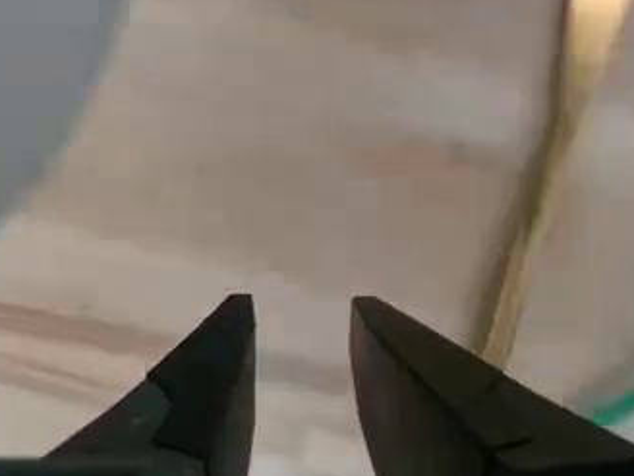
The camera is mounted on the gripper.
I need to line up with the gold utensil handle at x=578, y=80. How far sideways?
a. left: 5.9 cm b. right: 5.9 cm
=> b.
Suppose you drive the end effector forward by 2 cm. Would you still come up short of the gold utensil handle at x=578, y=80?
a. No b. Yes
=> b.
